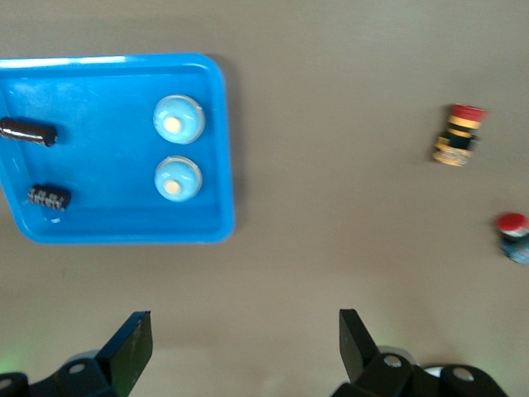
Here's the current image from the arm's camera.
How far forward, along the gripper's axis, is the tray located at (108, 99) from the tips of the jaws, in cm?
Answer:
29.2 centimeters
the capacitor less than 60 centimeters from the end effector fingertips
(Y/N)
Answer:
Y
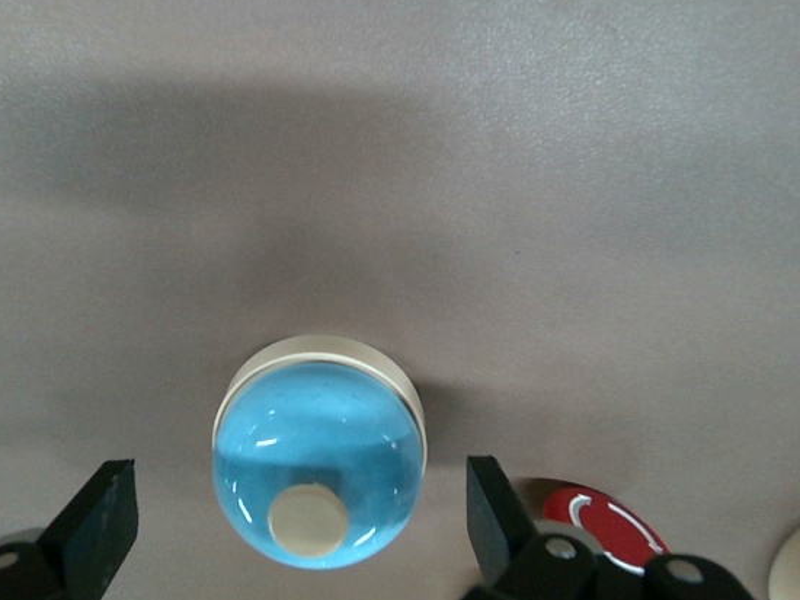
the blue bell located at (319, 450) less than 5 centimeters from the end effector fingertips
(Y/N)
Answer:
Y
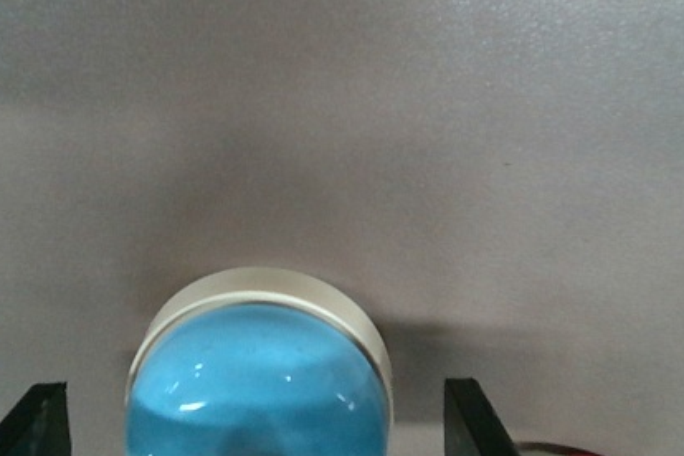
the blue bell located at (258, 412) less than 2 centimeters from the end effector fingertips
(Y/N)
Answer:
N
